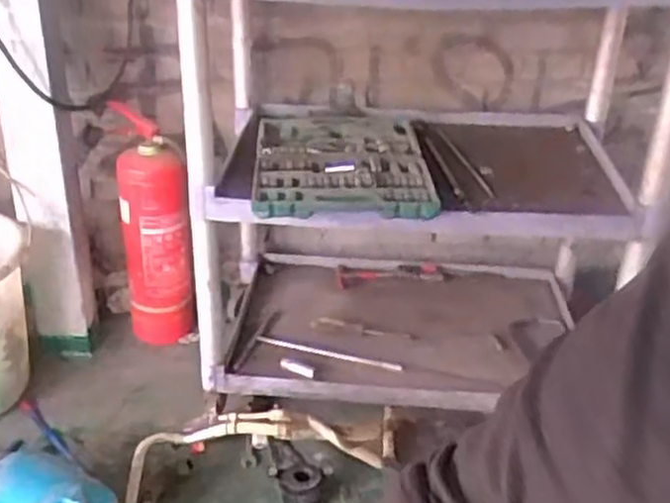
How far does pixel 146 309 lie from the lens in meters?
1.482

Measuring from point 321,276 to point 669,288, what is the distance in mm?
1394

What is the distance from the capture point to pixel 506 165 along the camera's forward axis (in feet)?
4.320

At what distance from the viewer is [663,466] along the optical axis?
199 millimetres

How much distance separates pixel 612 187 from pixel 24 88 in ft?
3.142

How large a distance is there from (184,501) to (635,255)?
2.656ft

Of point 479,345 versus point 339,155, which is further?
point 479,345

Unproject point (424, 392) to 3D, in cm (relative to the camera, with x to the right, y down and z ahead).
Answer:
(15.1, 24.0, 132.3)

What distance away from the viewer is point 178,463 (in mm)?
1226

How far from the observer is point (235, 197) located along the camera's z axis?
1.158 meters

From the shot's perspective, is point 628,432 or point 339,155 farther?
point 339,155

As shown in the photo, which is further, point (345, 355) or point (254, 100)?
point (254, 100)

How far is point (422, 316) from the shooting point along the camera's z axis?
150.8 centimetres

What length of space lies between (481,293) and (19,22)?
962 mm

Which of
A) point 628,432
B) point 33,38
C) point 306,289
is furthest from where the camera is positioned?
point 306,289

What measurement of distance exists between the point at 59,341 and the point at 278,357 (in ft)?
1.420

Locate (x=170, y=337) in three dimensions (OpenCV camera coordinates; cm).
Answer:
(-32.8, 17.1, 152.9)

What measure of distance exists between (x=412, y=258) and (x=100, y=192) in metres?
0.632

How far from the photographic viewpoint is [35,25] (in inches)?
47.31

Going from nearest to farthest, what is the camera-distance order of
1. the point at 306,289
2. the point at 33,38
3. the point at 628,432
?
the point at 628,432 < the point at 33,38 < the point at 306,289

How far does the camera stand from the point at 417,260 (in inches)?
61.92

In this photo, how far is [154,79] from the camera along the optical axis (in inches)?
59.50

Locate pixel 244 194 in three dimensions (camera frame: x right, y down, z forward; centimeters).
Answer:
(-13.9, -8.8, 118.7)
